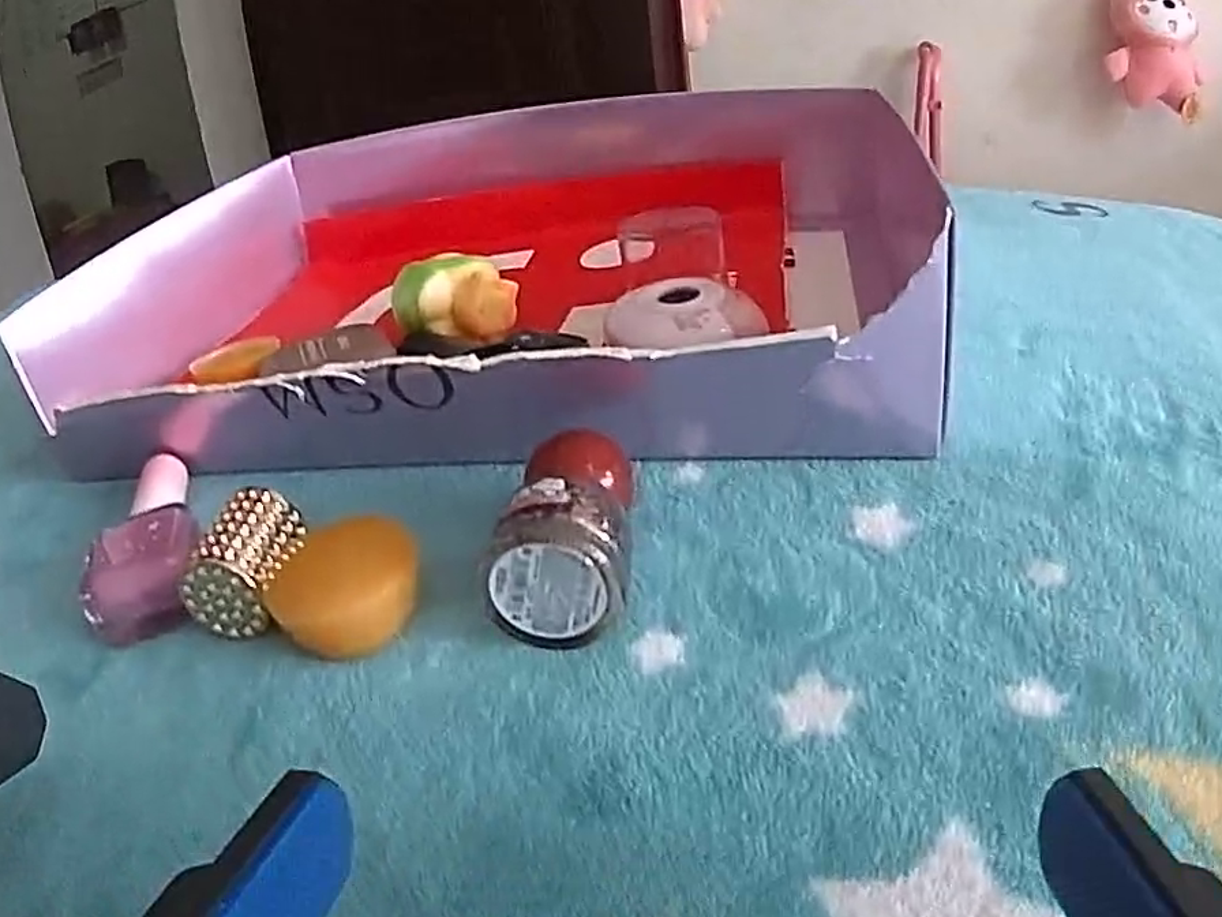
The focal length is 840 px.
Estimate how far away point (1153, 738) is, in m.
0.138
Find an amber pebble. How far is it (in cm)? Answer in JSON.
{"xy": [345, 591], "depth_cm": 16.9}
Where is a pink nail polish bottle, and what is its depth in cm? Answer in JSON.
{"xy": [132, 566], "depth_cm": 18.2}
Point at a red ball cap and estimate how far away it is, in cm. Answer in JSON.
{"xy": [580, 456], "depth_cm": 19.0}
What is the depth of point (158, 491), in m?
0.218
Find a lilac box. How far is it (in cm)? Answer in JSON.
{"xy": [94, 344], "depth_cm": 26.8}
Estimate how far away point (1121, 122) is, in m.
1.106
